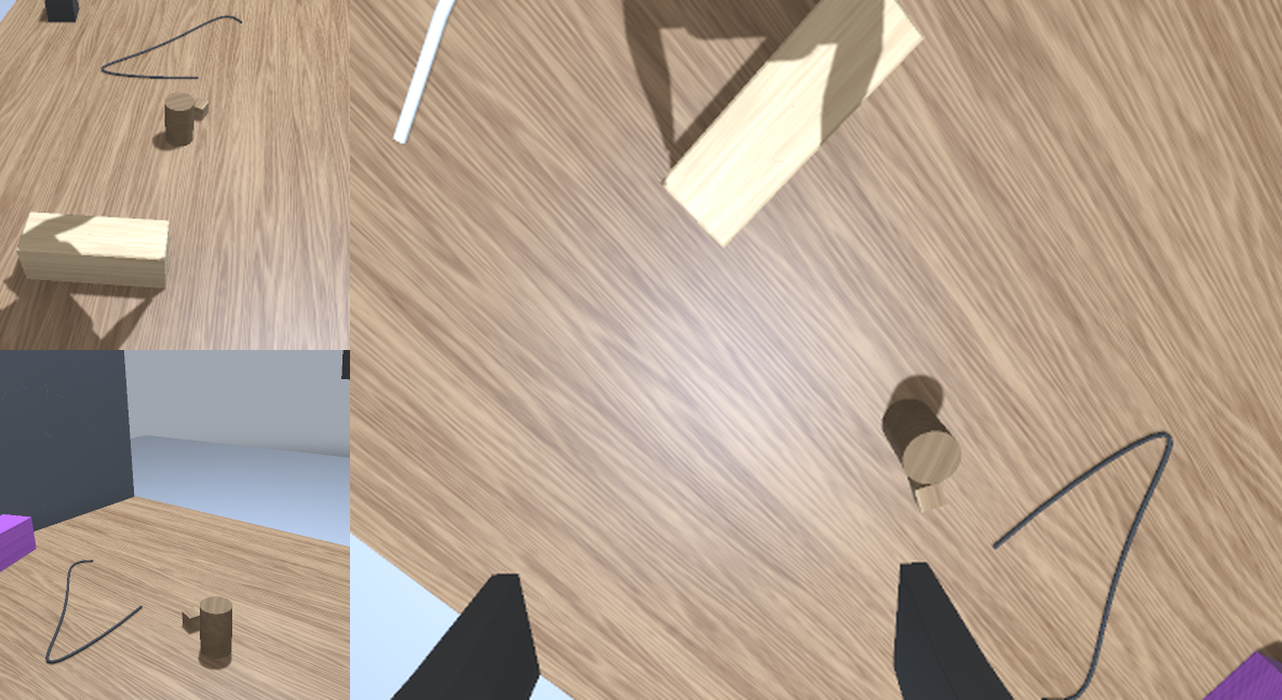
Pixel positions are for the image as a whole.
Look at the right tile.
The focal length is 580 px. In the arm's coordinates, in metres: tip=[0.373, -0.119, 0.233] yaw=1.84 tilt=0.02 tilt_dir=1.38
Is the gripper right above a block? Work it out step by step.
Block: pixel (794, 102)
Spot straight below the gripper: (731, 310)
Offset right in the picture ≈ 0.037 m
Offset up in the picture ≈ 0.110 m
Picture right, in the arm's axes = (cos(yaw), sin(yaw)) = (cos(1.84), sin(1.84)) = (-0.266, 0.964)
Picture up, in the arm's axes = (-sin(yaw), cos(yaw)) = (-0.964, -0.266)
Move = offset right · picture right + offset up · picture up = 0.037 · (-0.266, 0.964) + 0.110 · (-0.964, -0.266) = (-0.116, 0.006) m
Goal = tip + move = (0.373, -0.119) + (-0.116, 0.006) = (0.257, -0.113) m
Length of the move = √((-0.116)² + 0.006²) = 0.116 m
Lined up (within 0.02 m)? 0.116 ≥ 0.02, so no
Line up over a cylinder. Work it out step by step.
Cylinder: pixel (920, 440)
Spot straight below the gripper: (731, 310)
Offset right in the picture ≈ 0.109 m
Offset up in the picture ≈ -0.071 m
Picture right, in the arm's axes = (cos(yaw), sin(yaw)) = (cos(1.84), sin(1.84)) = (-0.266, 0.964)
Picture up, in the arm's axes = (-sin(yaw), cos(yaw)) = (-0.964, -0.266)
Move = offset right · picture right + offset up · picture up = 0.109 · (-0.266, 0.964) + (-0.071) · (-0.964, -0.266) = (0.039, 0.124) m
Goal = tip + move = (0.373, -0.119) + (0.039, 0.124) = (0.412, 0.005) m
Length of the move = √(0.039² + 0.124²) = 0.130 m
Lined up to begin with (within 0.02 m)? 0.130 ≥ 0.02, so no
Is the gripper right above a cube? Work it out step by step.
Cube: pixel (927, 494)
Spot straight below the gripper: (731, 310)
Offset right in the picture ≈ 0.130 m
Offset up in the picture ≈ -0.129 m
Picture right, in the arm's axes = (cos(yaw), sin(yaw)) = (cos(1.84), sin(1.84)) = (-0.266, 0.964)
Picture up, in the arm's axes = (-sin(yaw), cos(yaw)) = (-0.964, -0.266)
Move = offset right · picture right + offset up · picture up = 0.130 · (-0.266, 0.964) + (-0.129) · (-0.964, -0.266) = (0.090, 0.160) m
Goal = tip + move = (0.373, -0.119) + (0.090, 0.160) = (0.463, 0.041) m
Length of the move = √(0.090² + 0.160²) = 0.184 m
Lined up (within 0.02 m)? 0.184 ≥ 0.02, so no
